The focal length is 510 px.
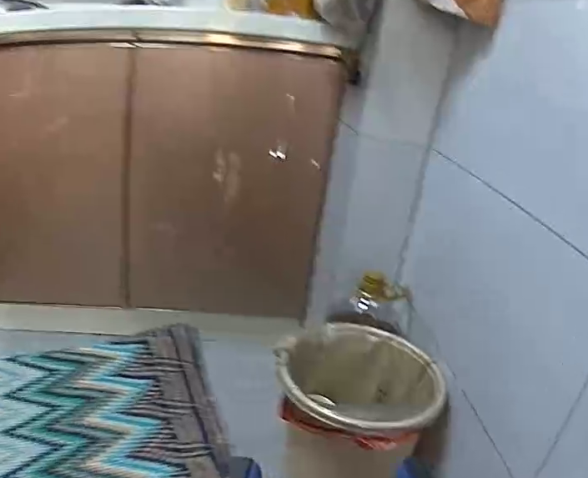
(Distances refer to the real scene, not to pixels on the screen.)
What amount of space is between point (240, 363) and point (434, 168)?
643 millimetres

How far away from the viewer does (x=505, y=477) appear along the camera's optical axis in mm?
574

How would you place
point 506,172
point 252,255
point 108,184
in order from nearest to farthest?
point 506,172
point 108,184
point 252,255

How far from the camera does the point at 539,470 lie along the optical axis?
510 millimetres

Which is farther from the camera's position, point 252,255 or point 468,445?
point 252,255

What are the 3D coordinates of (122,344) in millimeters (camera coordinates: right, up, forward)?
(-155, -89, 434)

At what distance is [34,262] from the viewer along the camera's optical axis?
44.55 inches

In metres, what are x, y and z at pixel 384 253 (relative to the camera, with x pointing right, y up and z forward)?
(0.184, -0.027, 1.034)

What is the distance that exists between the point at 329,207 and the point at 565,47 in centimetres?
66.1

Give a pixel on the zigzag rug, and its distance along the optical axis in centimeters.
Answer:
[21,443], 31.8 centimeters

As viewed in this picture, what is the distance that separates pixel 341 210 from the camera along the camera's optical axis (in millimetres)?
1040

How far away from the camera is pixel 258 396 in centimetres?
109.7

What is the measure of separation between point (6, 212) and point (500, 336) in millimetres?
1068

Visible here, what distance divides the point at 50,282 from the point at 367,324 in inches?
30.24

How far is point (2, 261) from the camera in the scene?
111.7 cm

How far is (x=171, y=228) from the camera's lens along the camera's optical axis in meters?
1.149

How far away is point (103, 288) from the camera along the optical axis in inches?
46.60

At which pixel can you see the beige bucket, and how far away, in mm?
(359, 419), 674 mm

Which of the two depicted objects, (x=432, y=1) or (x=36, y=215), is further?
(x=36, y=215)
